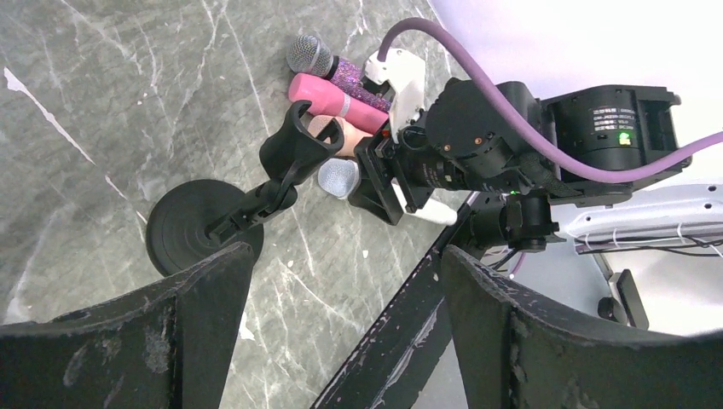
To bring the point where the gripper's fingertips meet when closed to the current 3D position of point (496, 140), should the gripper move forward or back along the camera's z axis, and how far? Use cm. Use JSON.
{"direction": "forward", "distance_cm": 9.0}

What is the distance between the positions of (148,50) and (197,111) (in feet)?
0.25

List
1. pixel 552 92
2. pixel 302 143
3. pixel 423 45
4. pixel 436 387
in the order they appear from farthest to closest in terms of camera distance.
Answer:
pixel 552 92 > pixel 423 45 > pixel 436 387 > pixel 302 143

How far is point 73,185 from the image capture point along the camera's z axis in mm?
321

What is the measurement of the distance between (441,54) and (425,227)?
328 mm

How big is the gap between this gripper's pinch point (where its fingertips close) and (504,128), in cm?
14.5

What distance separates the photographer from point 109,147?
1.121ft

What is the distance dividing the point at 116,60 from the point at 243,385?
348 mm

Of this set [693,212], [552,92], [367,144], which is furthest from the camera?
[552,92]

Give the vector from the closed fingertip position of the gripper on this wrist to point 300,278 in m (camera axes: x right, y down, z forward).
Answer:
(-0.064, 0.065, 0.279)

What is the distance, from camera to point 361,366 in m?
0.45

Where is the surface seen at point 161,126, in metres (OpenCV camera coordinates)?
(-0.202, -0.081, 0.371)

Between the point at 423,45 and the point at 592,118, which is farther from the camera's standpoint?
the point at 423,45

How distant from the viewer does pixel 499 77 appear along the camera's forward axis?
2.403 feet

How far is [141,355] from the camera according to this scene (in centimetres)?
7.5

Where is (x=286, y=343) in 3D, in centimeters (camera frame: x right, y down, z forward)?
(-8.2, 15.0, 40.3)

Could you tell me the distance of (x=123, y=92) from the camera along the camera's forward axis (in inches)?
14.03

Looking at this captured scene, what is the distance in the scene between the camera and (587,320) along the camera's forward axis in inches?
2.93

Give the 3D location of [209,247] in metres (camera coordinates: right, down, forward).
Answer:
(-0.150, 0.040, 0.363)

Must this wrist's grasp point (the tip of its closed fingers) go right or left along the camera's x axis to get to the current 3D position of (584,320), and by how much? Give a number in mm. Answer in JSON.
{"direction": "right", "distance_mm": 52}

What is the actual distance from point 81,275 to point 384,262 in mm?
332

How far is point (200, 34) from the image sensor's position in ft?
1.35

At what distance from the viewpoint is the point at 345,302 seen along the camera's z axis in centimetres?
45.6

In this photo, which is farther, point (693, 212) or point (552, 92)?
point (552, 92)

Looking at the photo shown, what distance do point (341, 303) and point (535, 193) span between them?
0.979 feet

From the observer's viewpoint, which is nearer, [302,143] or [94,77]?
[302,143]

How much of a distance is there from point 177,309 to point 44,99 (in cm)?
34.9
